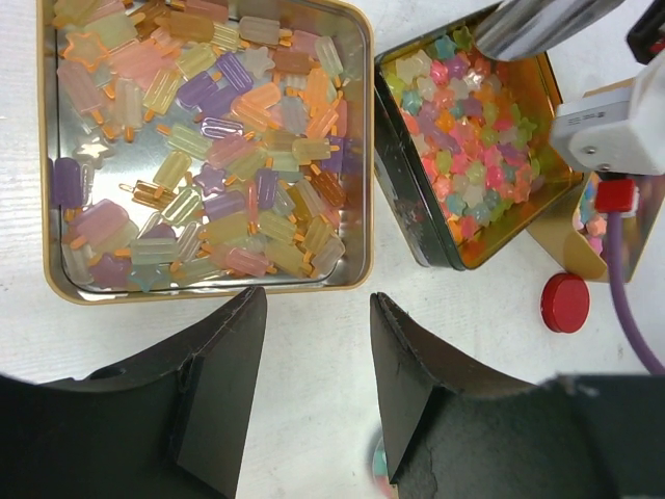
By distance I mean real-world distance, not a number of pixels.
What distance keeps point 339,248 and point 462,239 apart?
114 mm

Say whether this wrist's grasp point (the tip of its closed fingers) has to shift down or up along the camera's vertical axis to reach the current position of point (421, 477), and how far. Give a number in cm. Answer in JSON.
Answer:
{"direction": "down", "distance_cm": 2.3}

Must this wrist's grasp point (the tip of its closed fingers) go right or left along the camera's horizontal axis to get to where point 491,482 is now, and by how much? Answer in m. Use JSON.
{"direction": "right", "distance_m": 0.024}

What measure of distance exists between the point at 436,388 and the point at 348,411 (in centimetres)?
28.6

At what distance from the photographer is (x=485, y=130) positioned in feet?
1.16

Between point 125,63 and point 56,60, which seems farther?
point 125,63

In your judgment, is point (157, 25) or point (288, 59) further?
point (288, 59)

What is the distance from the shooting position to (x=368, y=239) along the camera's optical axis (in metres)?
0.27

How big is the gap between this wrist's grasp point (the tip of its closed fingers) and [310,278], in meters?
0.14

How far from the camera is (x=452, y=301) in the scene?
0.37 m

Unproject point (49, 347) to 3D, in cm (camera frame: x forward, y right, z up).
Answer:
(23.8, -16.6, -5.5)

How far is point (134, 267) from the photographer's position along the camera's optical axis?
238 millimetres

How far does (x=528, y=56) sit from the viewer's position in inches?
12.61

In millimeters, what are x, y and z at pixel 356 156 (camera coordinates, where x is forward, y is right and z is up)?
(287, 19, 68)

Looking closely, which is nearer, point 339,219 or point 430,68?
point 339,219

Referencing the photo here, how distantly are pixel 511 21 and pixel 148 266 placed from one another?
1.027 ft

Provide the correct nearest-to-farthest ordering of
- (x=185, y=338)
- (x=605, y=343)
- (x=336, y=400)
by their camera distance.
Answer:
(x=185, y=338)
(x=336, y=400)
(x=605, y=343)

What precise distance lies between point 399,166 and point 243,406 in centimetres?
22.1

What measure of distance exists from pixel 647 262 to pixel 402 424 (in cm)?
58.5

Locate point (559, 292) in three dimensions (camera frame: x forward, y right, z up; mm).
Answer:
(424, 239, -40)

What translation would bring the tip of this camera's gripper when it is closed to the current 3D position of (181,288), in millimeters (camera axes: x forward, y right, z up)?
(101, -87, -4)

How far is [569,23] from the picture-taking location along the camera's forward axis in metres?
0.29

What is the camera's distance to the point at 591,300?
1.529ft

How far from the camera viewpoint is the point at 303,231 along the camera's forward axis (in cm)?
28.6

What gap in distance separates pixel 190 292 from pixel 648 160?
0.870 feet

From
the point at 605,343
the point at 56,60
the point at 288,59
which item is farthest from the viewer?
the point at 605,343

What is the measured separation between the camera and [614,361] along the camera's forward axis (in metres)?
0.49
